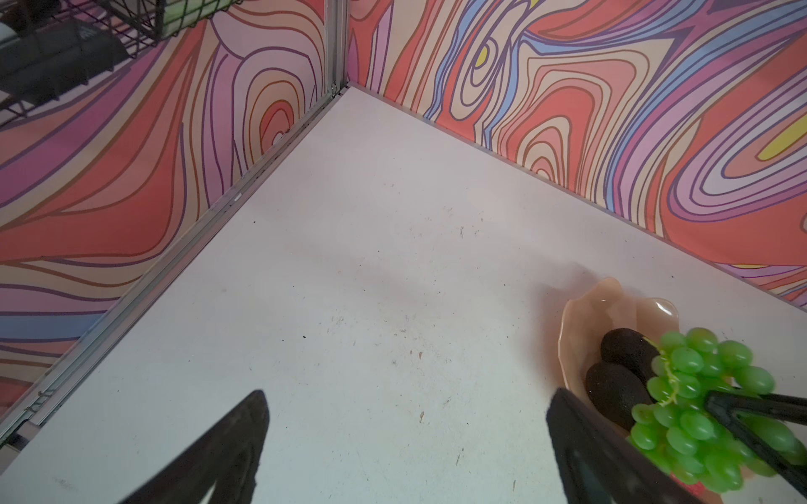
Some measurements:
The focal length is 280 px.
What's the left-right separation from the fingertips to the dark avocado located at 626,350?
29.7 cm right
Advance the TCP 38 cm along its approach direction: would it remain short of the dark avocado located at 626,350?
No
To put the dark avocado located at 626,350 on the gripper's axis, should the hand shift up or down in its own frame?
Down
